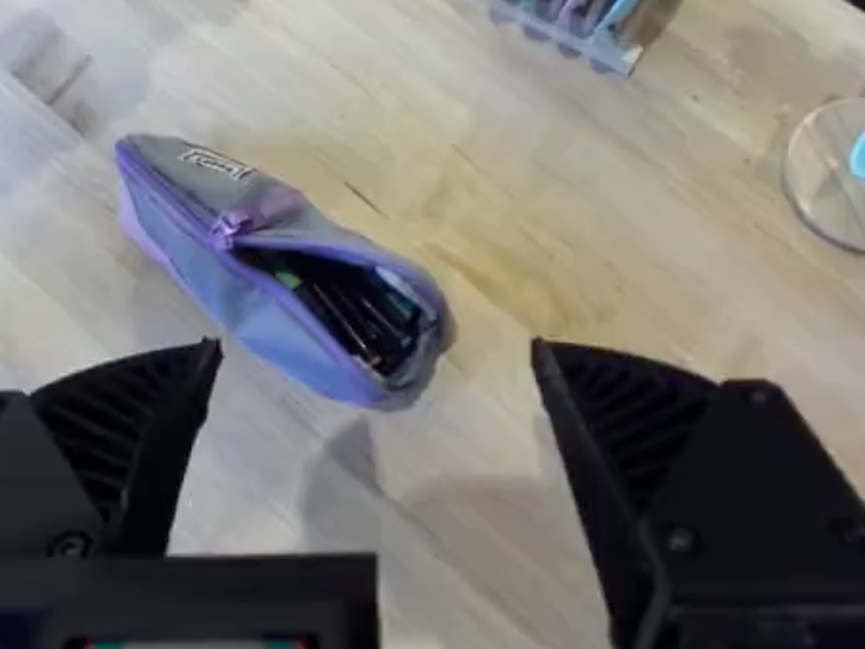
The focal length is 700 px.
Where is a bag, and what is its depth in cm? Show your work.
Position in the image: (324, 301)
Edge pixels: (122, 176), (432, 370)
Size in the image = √((432 − 122)² + (370 − 176)²) = 366 px
Actual size ≈ 20.9 cm
Distance = focal length × actual size / size in the image = 700 × 20.9 / 366 = 40.0 cm
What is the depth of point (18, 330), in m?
0.45
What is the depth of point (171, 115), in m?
0.48
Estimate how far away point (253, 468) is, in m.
0.42
